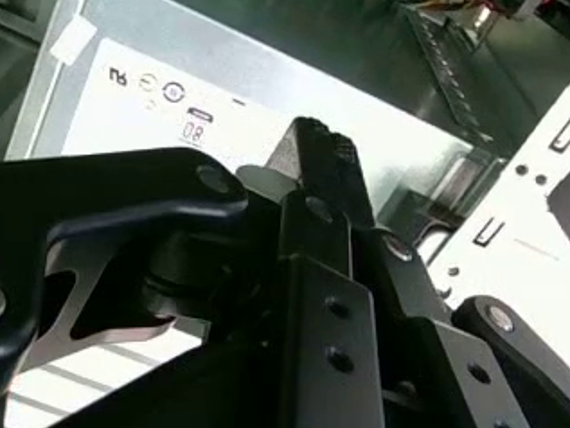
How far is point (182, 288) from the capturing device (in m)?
0.109

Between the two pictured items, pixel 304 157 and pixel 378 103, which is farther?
pixel 378 103

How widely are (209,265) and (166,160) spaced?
0.059 ft

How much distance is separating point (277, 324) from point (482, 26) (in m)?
0.256

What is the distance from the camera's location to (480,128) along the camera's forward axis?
0.237m

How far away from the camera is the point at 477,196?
0.725 ft

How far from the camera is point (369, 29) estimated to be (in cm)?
28.3

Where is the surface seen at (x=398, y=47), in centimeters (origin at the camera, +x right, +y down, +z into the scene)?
(4.5, -6.6, 28.3)

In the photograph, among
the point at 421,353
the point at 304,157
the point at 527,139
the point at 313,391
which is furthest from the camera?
the point at 527,139

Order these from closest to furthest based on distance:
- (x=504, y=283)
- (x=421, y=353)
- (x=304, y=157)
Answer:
1. (x=421, y=353)
2. (x=304, y=157)
3. (x=504, y=283)

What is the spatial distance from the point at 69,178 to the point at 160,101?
12.2cm

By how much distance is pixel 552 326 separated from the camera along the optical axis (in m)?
0.469

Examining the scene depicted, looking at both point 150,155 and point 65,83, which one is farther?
point 65,83

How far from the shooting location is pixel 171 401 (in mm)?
77

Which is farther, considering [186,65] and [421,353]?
[186,65]

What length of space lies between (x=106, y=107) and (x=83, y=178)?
0.406 ft

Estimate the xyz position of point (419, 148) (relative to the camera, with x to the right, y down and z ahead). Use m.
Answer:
(0.042, -0.020, 0.223)

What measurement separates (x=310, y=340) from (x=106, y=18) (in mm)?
147

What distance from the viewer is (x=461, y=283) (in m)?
0.233

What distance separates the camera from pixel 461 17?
331 mm

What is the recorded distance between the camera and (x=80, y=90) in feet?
0.700

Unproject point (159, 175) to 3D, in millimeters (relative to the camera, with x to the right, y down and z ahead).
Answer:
(-19, -6, 107)

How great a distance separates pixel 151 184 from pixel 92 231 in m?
0.015
